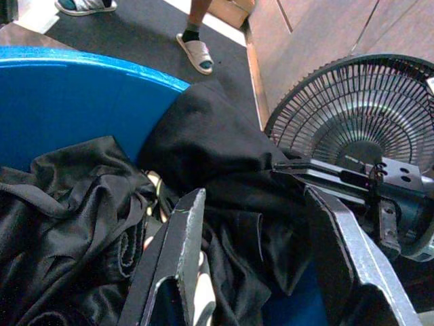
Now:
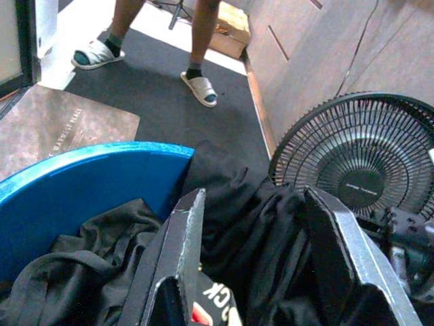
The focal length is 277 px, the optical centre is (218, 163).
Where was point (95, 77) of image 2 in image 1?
[81, 25]
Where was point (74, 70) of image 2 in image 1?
[57, 14]
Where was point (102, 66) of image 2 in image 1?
[89, 14]
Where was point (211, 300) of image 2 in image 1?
hidden
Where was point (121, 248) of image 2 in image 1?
[79, 190]
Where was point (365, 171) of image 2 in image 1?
[365, 143]
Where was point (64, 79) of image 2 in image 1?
[45, 22]
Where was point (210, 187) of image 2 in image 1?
[197, 128]
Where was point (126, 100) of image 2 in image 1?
[114, 55]
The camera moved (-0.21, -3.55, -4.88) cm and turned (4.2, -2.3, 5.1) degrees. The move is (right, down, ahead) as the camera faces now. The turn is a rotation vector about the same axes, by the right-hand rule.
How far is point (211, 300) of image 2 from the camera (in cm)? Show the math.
Match in image 1: hidden, so can't triangulate
Depth ≈ 26.7 cm
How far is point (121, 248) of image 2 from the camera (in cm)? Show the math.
Match in image 1: (79, 190)
Lens distortion: small
With the camera's turn undone = (79, 190) rotated by (-4.2, 2.3, -5.1) degrees = (95, 222)
Disparity in x = 95 - 121 = -26 px
Pixels from centre = 95 - 218 = -123 px
Depth = (focal length × move right - pixels from centre × move ahead) / disparity = (277 × (-0.21) - (-123) × (-4.88)) / (-26) = (-58.17 - 600.24) / (-26) = -658.41 / (-26) = 25.3 cm
